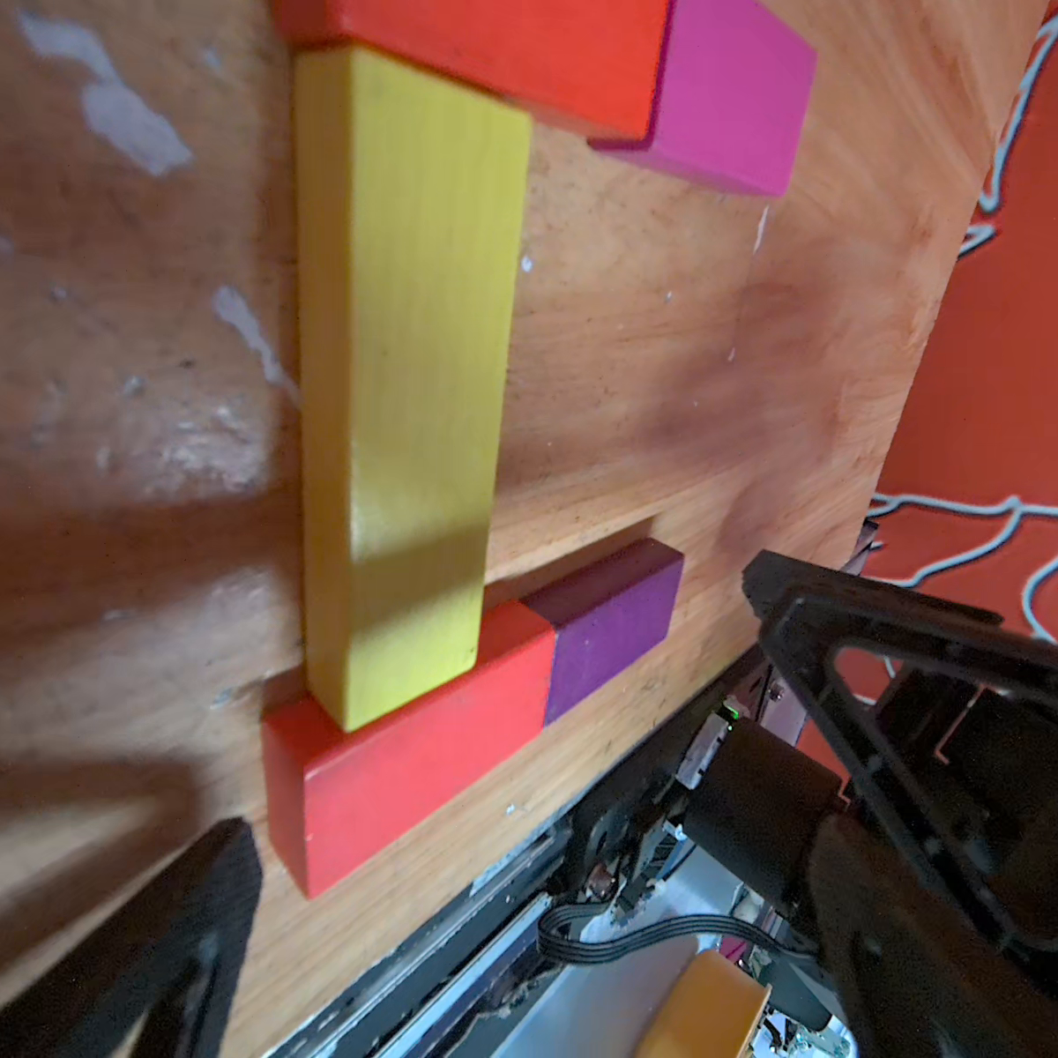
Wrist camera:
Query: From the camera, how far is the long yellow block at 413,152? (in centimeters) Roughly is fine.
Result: The depth is 7 centimeters.
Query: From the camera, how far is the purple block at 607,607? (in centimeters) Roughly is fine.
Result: The depth is 15 centimeters.
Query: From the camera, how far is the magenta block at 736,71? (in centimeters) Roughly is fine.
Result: The depth is 11 centimeters.
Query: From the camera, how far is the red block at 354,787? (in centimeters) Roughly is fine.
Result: The depth is 10 centimeters.
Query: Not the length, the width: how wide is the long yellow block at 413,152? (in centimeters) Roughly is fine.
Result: It measures about 3 centimeters.
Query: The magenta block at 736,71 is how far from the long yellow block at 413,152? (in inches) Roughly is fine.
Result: Roughly 3 inches in a straight line.
